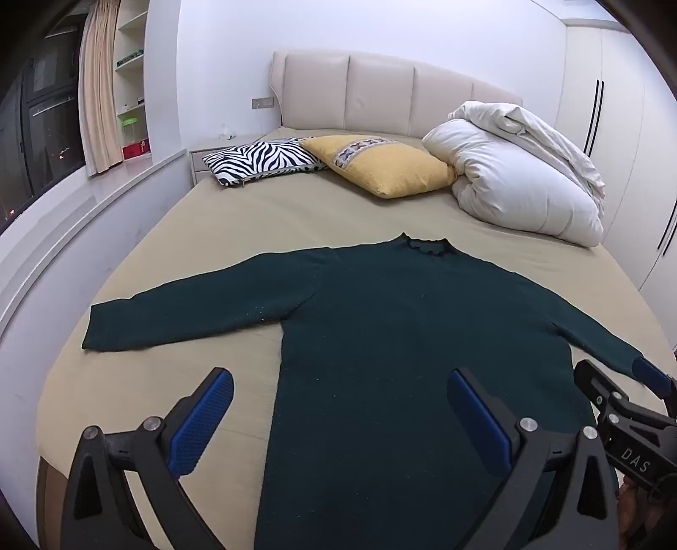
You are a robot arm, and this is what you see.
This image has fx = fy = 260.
Q: Please identify which of the bundled white duvet seen at (520, 177) and the surface at (376, 281) is nearest the camera.
A: surface at (376, 281)
Q: Of the tan bed sheet seen at (254, 211) and the padded headboard seen at (381, 93), which lies nearer to the camera?
A: tan bed sheet
Q: The zebra-print pillow seen at (262, 163) is further than the surface at (257, 326) by how much in inches? Just the number.
A: 13.7
Q: What distance is the dark green long-sleeved sweater seen at (381, 321) from the camera at in inches? Just the number.
A: 13.1
Q: distance camera the yellow pillow seen at (381, 165)
Give it in inches. Just the number.
A: 23.7
Q: How far would I have to move to get from the padded headboard seen at (381, 93) to the bundled white duvet seen at (520, 177) in a straight line in inches? Just the number.
A: 51.2
